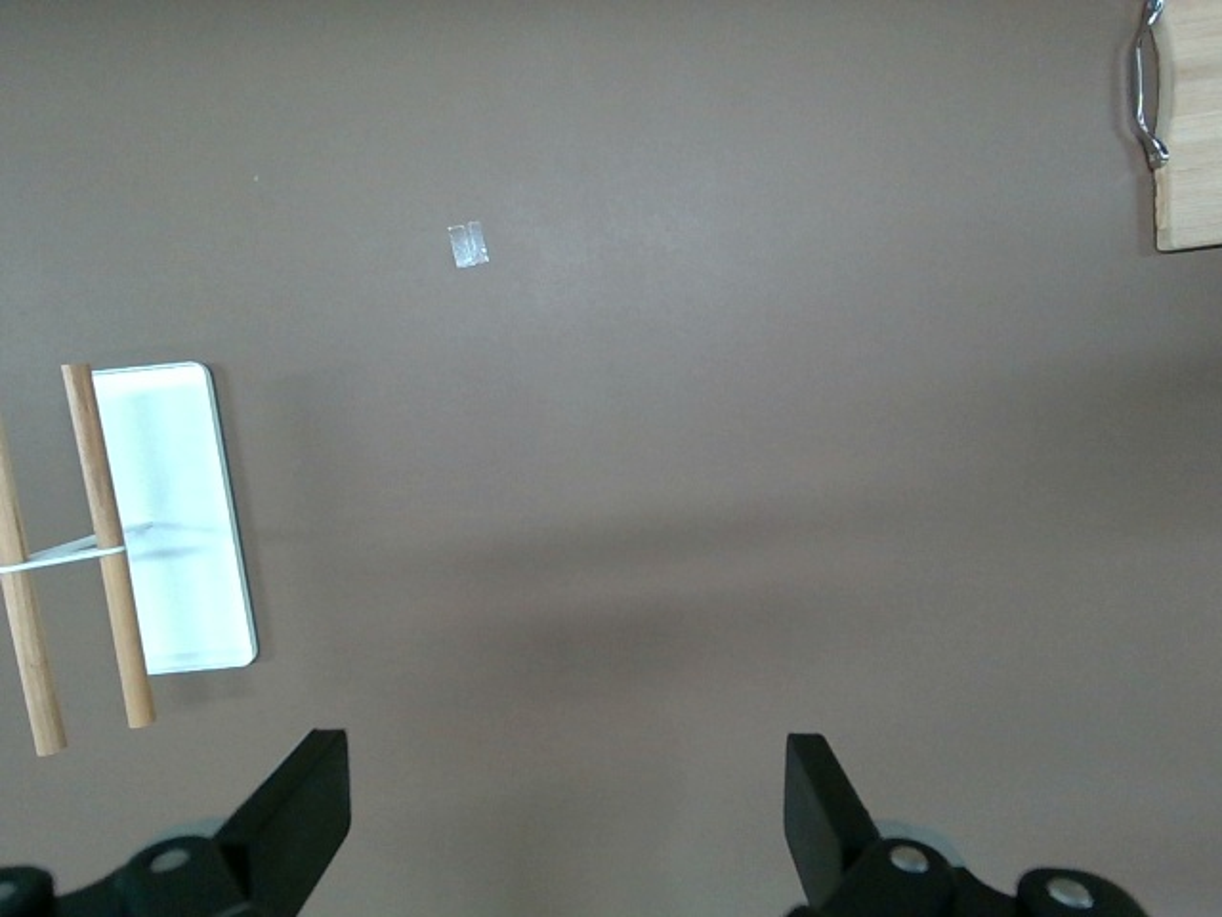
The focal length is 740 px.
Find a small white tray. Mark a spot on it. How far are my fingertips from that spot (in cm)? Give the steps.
Where the fingertips would meet: at (570, 746), depth ≈ 16.4 cm
Small white tray: at (159, 409), depth ≈ 56.1 cm
Forward = object depth - fingertip depth = 56.1 - 16.4 = 39.7 cm
Right of the fingertips ≈ -33.9 cm
Down from the fingertips ≈ -10.6 cm
Distance = √(forward² + right² + down²) = √(39.7² + (-33.9)² + (-10.6)²) = 53.3 cm
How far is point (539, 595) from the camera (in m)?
0.585
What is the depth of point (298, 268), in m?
0.550
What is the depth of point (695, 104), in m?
0.534
